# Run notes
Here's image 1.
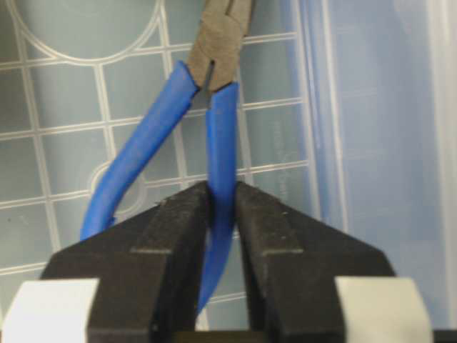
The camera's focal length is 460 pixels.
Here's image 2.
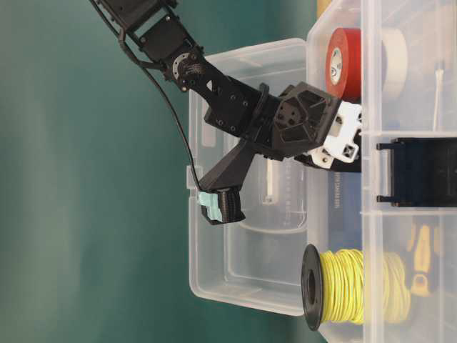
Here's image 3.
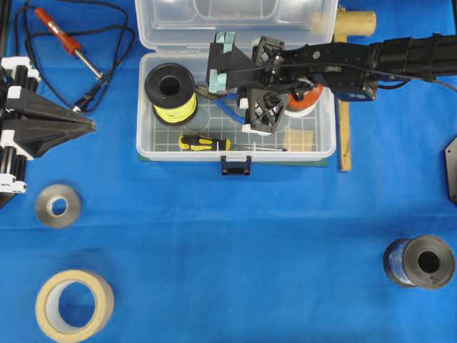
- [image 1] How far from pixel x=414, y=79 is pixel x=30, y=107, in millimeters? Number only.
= 148
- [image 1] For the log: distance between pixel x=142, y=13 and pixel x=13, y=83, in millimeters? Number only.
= 55
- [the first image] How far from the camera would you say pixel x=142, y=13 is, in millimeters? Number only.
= 173
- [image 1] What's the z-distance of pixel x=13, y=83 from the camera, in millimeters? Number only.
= 173
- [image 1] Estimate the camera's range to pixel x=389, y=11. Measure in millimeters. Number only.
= 178
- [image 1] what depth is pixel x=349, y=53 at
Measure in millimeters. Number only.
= 179
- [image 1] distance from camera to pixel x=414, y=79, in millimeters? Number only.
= 182
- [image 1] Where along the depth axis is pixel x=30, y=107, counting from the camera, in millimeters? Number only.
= 174
